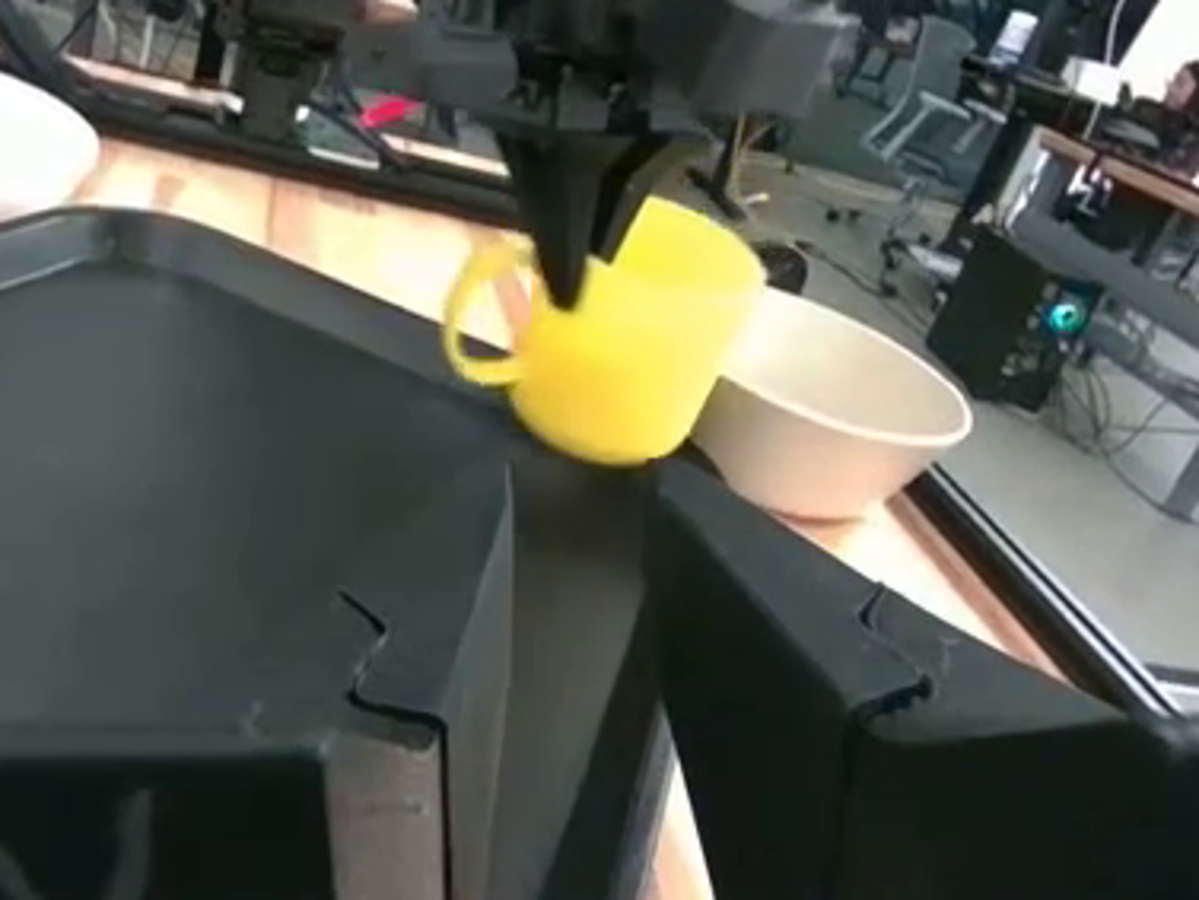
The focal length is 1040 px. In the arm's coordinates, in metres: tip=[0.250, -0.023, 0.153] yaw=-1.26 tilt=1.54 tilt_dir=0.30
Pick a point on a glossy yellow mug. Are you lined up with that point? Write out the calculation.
Glossy yellow mug: pixel (621, 332)
Going straight down, the gripper lands: below the image
Error right in the image ≈ 0.059 m
Error up in the image ≈ 0.276 m
Image right, in the arm's axes = (cos(yaw), sin(yaw)) = (cos(-1.26), sin(-1.26)) = (0.306, -0.952)
Image up, in the arm's axes = (-sin(yaw), cos(yaw)) = (0.952, 0.306)
Move = error right × image right + error up × image up = 0.059 × (0.306, -0.952) + 0.276 × (0.952, 0.306) = (0.281, 0.028) m
New position = tip + move = (0.250, -0.023) + (0.281, 0.028) = (0.531, 0.005) m
Length of the move = √(0.281² + 0.028²) = 0.282 m
Lined up (within 0.02 m)? 0.282 ≥ 0.02, so no
